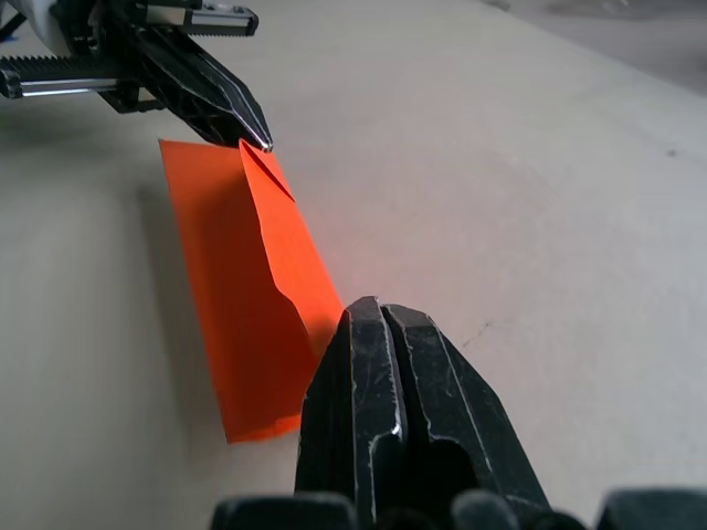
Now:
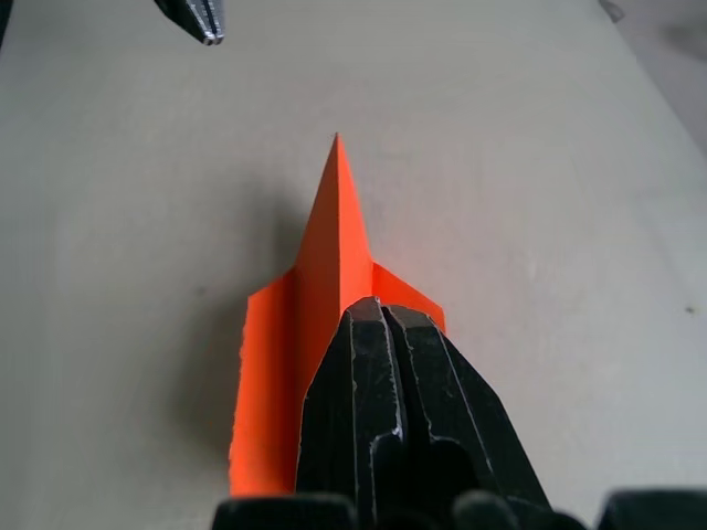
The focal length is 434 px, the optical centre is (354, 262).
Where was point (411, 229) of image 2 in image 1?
[399, 190]
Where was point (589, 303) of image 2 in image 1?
[584, 209]
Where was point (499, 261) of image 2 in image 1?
[490, 196]
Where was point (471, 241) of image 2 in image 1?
[457, 188]
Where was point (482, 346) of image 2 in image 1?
[503, 260]
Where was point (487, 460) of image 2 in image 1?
on the gripper
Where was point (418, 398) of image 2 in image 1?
on the gripper
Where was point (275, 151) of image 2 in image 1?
hidden
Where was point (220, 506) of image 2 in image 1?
on the gripper
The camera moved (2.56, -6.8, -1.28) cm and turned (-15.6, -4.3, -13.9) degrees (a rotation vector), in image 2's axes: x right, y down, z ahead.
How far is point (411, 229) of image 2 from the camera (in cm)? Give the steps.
Same point in image 1: (399, 190)
Lens distortion: small
Corrected for the turn = (399, 190) rotated by (15.6, 4.3, 13.9) degrees = (470, 78)
Parallax in y = 78 - 229 = -151 px
Pixels from centre = 78 - 262 = -184 px
Depth = (focal length * move down - pixels from centre * move ahead) / parallax = (434 * (-6.8) - (-184) * (-1.28)) / (-151) = (-2951.2 - 235.52) / (-151) = -3186.72 / (-151) = 21.1 cm
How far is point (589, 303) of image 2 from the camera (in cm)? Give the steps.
Same point in image 1: (584, 209)
Lens distortion: small
Corrected for the turn = (584, 209) rotated by (15.6, 4.3, 13.9) degrees = (664, 147)
Parallax in y = 147 - 303 = -156 px
Pixels from centre = 147 - 262 = -115 px
Depth = (focal length * move down - pixels from centre * move ahead) / parallax = (434 * (-6.8) - (-115) * (-1.28)) / (-156) = (-2951.2 - 147.2) / (-156) = -3098.4 / (-156) = 19.9 cm
